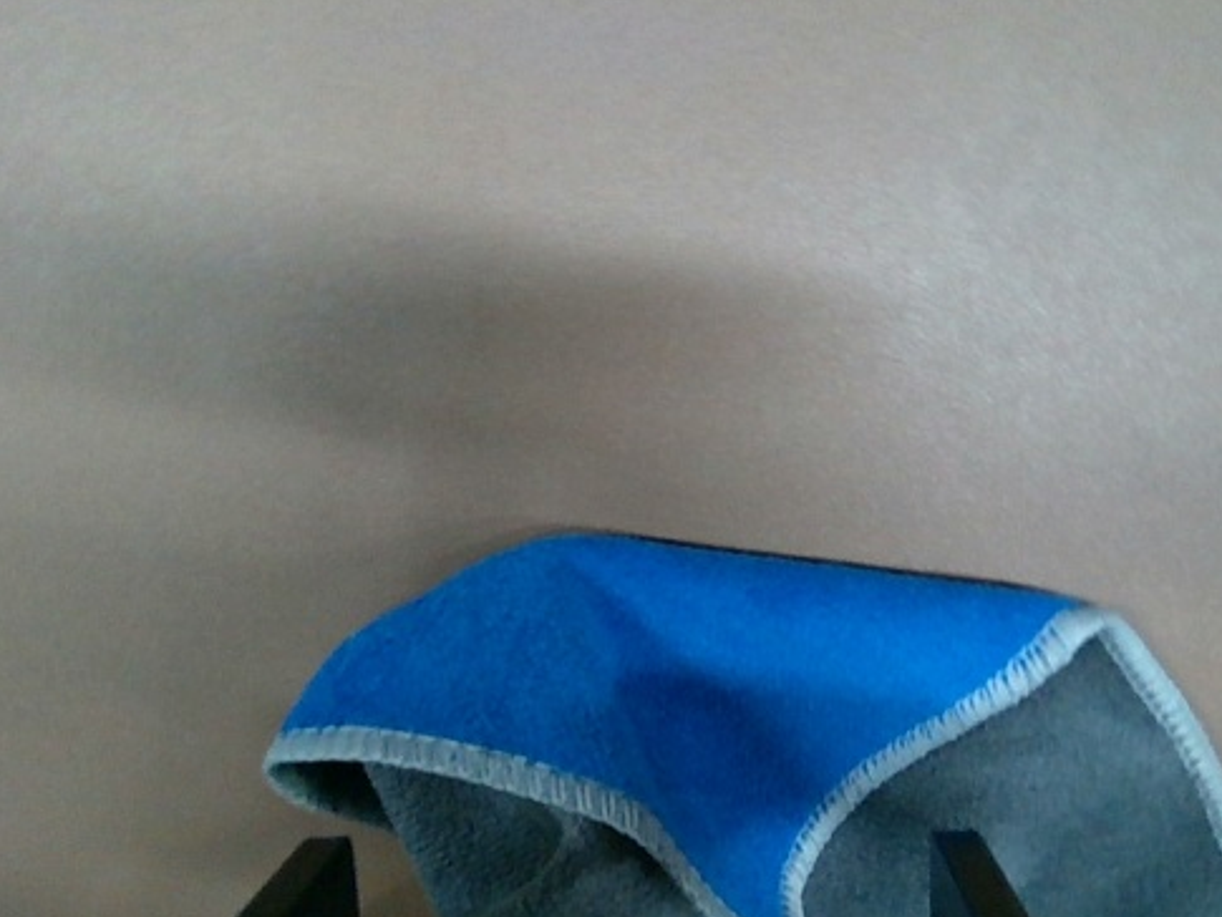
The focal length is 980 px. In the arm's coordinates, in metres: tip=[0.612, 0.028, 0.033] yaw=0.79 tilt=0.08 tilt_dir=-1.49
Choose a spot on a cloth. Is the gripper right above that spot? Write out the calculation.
Cloth: at (1109, 814)
Where the gripper would land: (646, 847)
Error right in the picture ≈ 0.088 m
Error up in the picture ≈ -0.010 m (measured in the arm's xy plane; from this camera angle, the point appears above the landing spot)
Picture right, in the arm's axes = (cos(yaw), sin(yaw)) = (cos(0.79), sin(0.79)) = (0.704, 0.710)
Picture up, in the arm's axes = (-sin(yaw), cos(yaw)) = (-0.710, 0.704)
Move = error right × picture right + error up × picture up = 0.088 × (0.704, 0.710) + (-0.010) × (-0.710, 0.704) = (0.069, 0.055) m
Goal = tip + move = (0.612, 0.028) + (0.069, 0.055) = (0.681, 0.083) m
Length of the move = √(0.069² + 0.055²) = 0.088 m
Lined up (within 0.02 m)? 0.088 ≥ 0.02, so no
